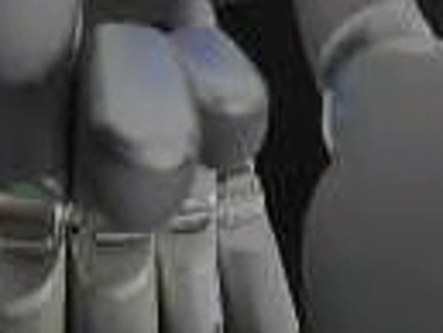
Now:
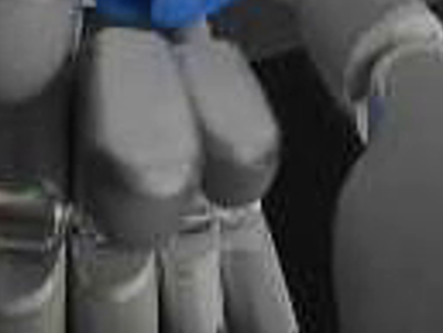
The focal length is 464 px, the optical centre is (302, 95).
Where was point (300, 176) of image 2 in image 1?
[295, 125]
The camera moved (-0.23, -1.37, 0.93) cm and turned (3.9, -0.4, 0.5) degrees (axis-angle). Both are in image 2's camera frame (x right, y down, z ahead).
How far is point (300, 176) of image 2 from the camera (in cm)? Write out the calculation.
Match in image 1: (295, 125)
Lens distortion: too large to triangulate
Depth: about 69.2 cm
